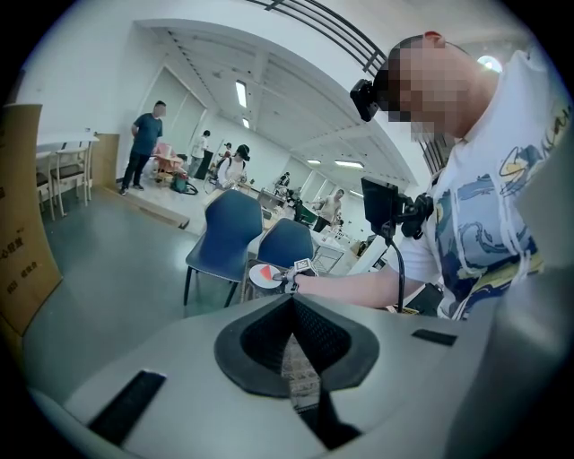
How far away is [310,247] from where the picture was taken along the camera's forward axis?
3.494ft

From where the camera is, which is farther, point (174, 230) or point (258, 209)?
point (174, 230)

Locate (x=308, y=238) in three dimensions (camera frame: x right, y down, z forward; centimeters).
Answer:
(17.1, 8.5, 108.0)

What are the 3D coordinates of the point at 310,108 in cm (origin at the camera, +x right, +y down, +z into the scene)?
(46.7, -241.7, 221.4)

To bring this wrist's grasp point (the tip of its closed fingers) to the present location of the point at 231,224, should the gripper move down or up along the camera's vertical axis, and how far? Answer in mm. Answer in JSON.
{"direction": "up", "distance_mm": 76}

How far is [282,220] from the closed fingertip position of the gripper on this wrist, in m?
0.907

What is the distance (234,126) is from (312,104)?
13.378 ft

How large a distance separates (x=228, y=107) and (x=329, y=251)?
591.6 centimetres

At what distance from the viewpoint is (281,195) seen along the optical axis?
4198 mm

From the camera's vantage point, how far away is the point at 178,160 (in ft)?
8.398

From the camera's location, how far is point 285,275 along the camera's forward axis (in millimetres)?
549

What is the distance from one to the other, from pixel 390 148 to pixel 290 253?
224.2cm

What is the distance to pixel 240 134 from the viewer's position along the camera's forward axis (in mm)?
4743

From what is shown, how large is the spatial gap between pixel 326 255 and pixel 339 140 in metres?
2.661

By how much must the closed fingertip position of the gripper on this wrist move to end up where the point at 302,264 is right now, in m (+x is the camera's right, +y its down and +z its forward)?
(0.053, 0.097, 0.432)

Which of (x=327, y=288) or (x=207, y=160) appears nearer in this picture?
(x=327, y=288)

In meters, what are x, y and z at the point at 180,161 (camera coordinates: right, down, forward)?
(-2.700, -1.663, 2.695)

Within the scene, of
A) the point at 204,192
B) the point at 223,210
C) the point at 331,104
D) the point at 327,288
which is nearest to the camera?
the point at 327,288

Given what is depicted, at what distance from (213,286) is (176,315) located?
1.317ft

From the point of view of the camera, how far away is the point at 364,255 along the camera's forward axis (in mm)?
2636

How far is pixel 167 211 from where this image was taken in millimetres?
1711

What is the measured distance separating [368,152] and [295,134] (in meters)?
2.483

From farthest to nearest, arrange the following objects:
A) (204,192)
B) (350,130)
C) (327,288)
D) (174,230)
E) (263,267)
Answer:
(204,192)
(350,130)
(174,230)
(263,267)
(327,288)

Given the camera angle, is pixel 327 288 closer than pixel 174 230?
Yes

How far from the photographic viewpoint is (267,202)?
4.116 m

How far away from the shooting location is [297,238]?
103.8cm

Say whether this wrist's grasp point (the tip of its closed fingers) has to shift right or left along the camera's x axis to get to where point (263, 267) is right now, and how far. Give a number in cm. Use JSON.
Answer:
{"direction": "left", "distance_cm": 12.1}
